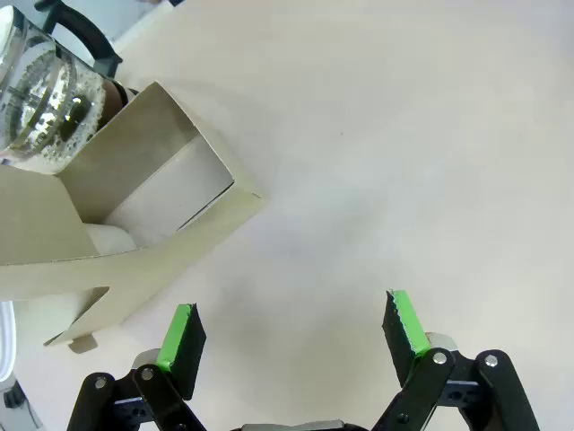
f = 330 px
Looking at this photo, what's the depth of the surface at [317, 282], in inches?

about 9.3 inches

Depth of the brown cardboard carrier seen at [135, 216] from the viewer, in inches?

about 10.3 inches

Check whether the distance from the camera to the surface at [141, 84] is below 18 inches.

yes

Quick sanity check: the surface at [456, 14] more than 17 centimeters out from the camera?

yes

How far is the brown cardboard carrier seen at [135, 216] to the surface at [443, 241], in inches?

about 9.9 inches

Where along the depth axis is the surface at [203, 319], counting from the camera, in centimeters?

about 24.7 centimeters

